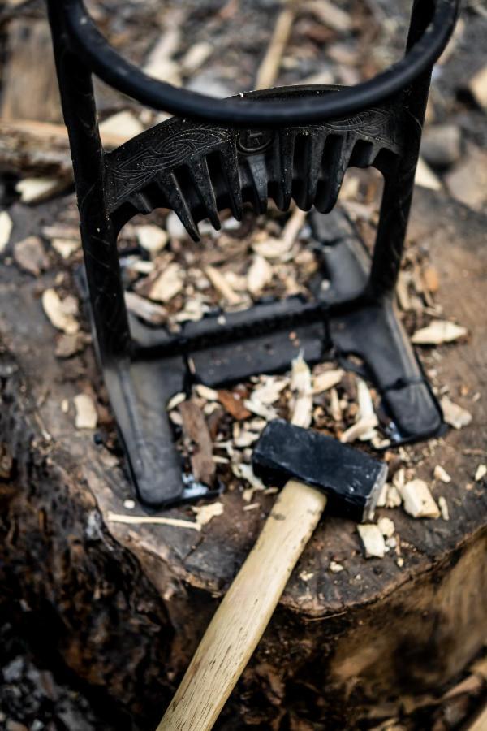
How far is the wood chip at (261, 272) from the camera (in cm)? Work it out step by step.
Opposite edges: (266, 259), (252, 294)
True size: about 10.7 cm
Size in pixels = sqrt((266 - 252)^2 + (294 - 259)^2) = 38 px
Focal length: about 820 px
Distance from the camera = focal length * true size / size in pixels = 820 * 10.7 / 38 = 230.9 cm
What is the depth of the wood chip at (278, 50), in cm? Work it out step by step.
Opposite edges: (289, 0), (262, 89)
True size: about 38.5 cm
Size in pixels = sqrt((289 - 262)^2 + (89 - 0)^2) = 93 px
Distance from the camera = focal length * true size / size in pixels = 820 * 38.5 / 93 = 339.5 cm
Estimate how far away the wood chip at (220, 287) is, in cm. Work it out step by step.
Opposite edges: (205, 266), (236, 304)
True size: about 13.8 cm
Size in pixels = sqrt((236 - 205)^2 + (304 - 266)^2) = 49 px
Distance from the camera = focal length * true size / size in pixels = 820 * 13.8 / 49 = 230.9 cm
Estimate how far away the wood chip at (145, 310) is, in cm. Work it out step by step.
Opposite edges: (124, 299), (167, 318)
True size: about 12.5 cm
Size in pixels = sqrt((167 - 124)^2 + (318 - 299)^2) = 47 px
Distance from the camera = focal length * true size / size in pixels = 820 * 12.5 / 47 = 218.1 cm
